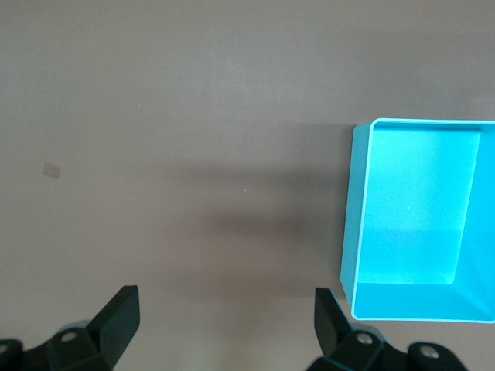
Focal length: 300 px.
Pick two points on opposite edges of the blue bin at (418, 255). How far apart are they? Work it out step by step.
Actual span: about 32.7 cm
Edge pixels: (417, 319), (422, 120)
Span in pixels = sqrt((422 - 417)^2 + (319 - 120)^2) = 199 px
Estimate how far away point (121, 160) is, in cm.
53.8
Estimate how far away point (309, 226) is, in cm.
55.7
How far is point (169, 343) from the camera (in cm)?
61.3
